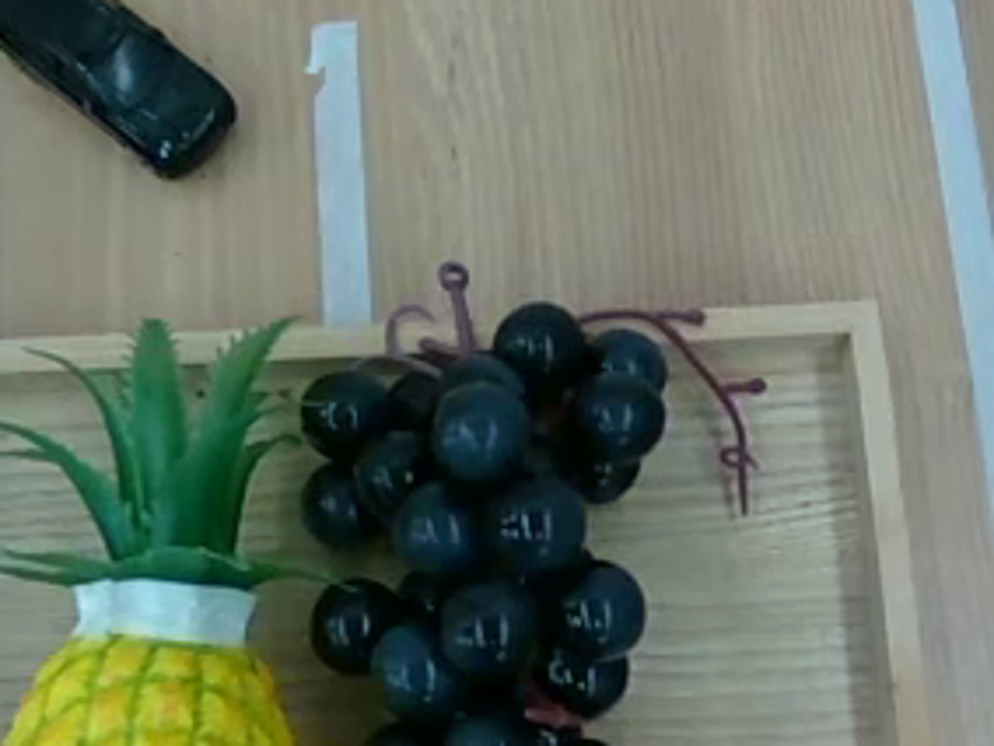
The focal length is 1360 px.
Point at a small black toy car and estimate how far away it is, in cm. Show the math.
Location: (43, 8)
Endpoints: (71, 101), (136, 18)
Size in the image = √((136 − 71)² + (101 − 18)²) = 105 px
Real size ≈ 2.6 cm
Depth = focal length × real size / size in the image = 1360 × 2.6 / 105 = 33.7 cm
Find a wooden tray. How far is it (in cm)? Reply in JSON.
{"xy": [771, 716], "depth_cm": 32.5}
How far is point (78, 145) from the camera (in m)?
0.348
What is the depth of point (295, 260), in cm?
34.6
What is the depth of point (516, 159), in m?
0.356
